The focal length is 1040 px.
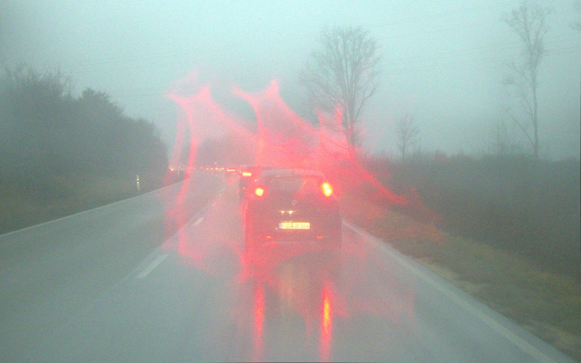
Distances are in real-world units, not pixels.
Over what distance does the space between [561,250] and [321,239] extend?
828 cm

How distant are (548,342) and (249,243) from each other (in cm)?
782

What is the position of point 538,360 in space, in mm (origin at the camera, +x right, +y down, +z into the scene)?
(2003, 1455, 8300)

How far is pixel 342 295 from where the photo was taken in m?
16.8

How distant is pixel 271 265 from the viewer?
54.8ft

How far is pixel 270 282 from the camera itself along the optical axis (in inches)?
656

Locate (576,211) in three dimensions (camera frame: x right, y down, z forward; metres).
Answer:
(6.17, 0.72, 22.21)

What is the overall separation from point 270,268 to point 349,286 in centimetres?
129

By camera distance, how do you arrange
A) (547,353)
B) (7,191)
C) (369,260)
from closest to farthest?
(547,353) < (369,260) < (7,191)

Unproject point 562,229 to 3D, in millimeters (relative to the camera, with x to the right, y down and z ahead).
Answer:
(5897, 1105, 22347)

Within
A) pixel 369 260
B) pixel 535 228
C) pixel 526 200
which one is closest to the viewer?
pixel 369 260

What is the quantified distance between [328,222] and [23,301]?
6423 mm

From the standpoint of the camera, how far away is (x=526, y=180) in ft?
94.5

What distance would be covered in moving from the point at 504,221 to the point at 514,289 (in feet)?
53.1

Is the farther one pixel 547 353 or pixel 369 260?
pixel 369 260

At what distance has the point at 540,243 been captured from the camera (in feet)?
85.7

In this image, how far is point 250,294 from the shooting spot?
16.8 m

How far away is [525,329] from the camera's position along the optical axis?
10023 mm

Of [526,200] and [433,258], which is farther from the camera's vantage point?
[526,200]

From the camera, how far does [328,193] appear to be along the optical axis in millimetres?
16816

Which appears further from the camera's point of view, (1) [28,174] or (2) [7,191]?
(1) [28,174]

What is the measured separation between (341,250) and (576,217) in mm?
7747

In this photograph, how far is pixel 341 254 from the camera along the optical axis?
16.7 metres
